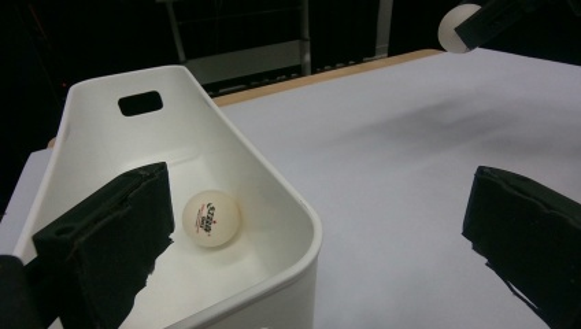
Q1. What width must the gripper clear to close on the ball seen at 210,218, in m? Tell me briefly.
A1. Approximately 0.038 metres.

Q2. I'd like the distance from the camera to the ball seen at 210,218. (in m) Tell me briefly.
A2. The ball seen at 210,218 sits about 0.198 metres away.

